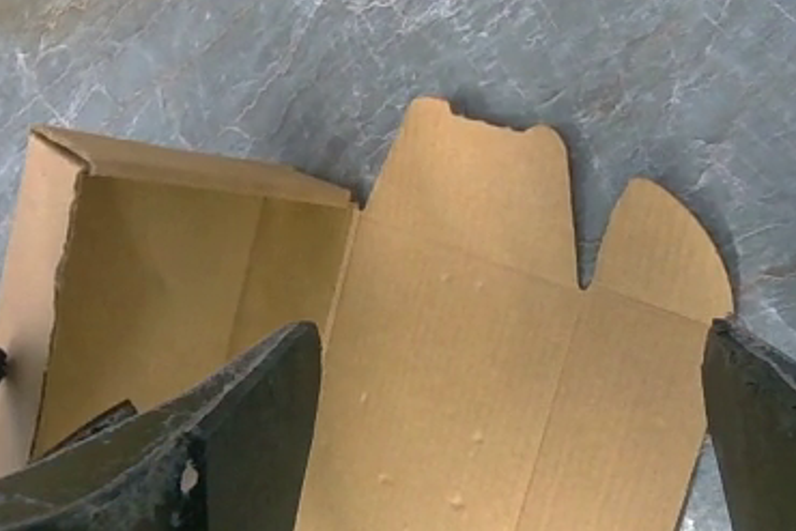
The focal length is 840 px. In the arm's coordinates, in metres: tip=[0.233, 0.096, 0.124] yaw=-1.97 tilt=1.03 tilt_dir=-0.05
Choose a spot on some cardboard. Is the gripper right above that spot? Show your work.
Cardboard: at (508, 437)
Going straight down, the gripper lands at: (703, 323)
Offset right in the image ≈ -0.065 m
Offset up in the image ≈ -0.038 m
Image right, in the arm's axes = (cos(yaw), sin(yaw)) = (cos(-1.97), sin(-1.97)) = (-0.389, -0.921)
Image up, in the arm's axes = (-sin(yaw), cos(yaw)) = (0.921, -0.389)
Move = offset right * image right + offset up * image up = -0.065 * (-0.389, -0.921) + (-0.038) * (0.921, -0.389) = (-0.010, 0.075) m
Target = tip + move = (0.233, 0.096) + (-0.010, 0.075) = (0.223, 0.171) m
Distance to move = sqrt((-0.010)^2 + 0.075^2) = 0.076 m
Lined up (within 0.02 m)? 0.076 >= 0.02, so no
